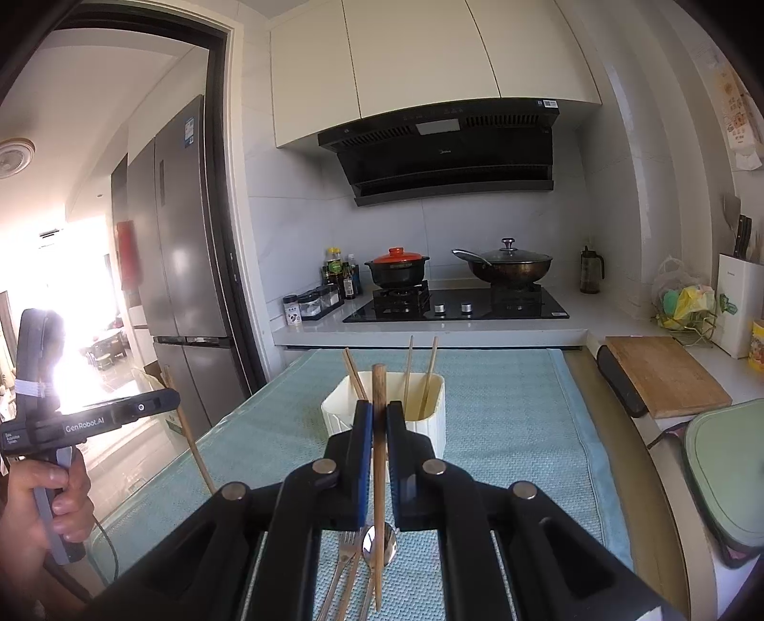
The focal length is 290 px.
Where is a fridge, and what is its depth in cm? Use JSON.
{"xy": [168, 201], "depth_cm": 96.4}
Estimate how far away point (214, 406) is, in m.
1.270
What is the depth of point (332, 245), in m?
1.445
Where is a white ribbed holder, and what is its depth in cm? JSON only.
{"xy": [333, 404], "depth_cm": 42.8}
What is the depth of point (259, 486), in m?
0.409
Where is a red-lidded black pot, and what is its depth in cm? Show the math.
Position in the image: (396, 270)
Endpoints: (371, 272), (424, 263)
Span in pixels = √((424 - 371)² + (272 - 263)²) = 54 px
True span ≈ 20.3 cm
Distance from the camera = focal length × true span / span in pixels = 290 × 20.3 / 54 = 109.0 cm
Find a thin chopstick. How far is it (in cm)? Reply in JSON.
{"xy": [428, 384], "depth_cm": 44.1}
